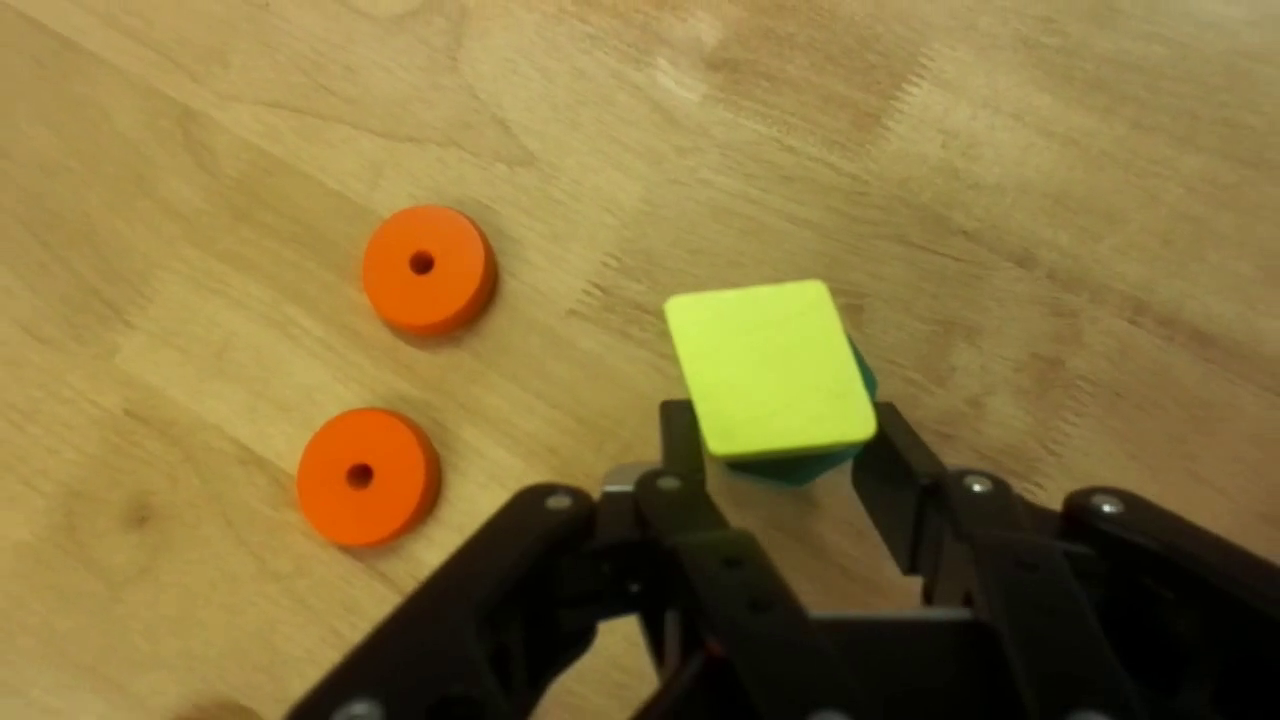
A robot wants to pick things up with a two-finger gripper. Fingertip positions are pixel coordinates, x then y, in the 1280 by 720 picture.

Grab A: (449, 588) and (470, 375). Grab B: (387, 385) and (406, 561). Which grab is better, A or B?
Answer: B

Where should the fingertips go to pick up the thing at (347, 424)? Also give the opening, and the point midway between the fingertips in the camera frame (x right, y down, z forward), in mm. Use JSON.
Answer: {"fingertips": [[362, 583], [385, 371]], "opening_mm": 58, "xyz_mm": [-74, 31, 203]}

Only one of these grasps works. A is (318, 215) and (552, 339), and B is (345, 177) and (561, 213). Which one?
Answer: A

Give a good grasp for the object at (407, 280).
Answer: [[363, 350], [502, 199]]

